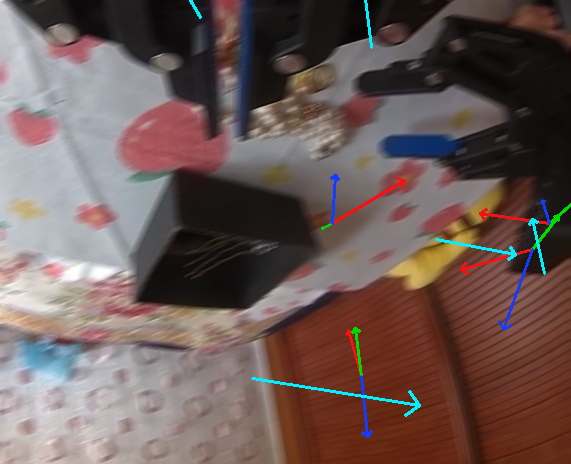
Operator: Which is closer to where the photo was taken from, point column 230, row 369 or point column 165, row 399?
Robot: Point column 165, row 399.
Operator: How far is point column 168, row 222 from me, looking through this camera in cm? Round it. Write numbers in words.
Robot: Twenty-three centimetres.
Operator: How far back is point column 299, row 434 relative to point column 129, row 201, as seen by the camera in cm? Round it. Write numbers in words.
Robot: One hundred centimetres.
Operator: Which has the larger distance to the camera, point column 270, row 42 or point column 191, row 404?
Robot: Point column 191, row 404.
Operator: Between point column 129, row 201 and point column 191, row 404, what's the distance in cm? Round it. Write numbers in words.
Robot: Two hundred seven centimetres.
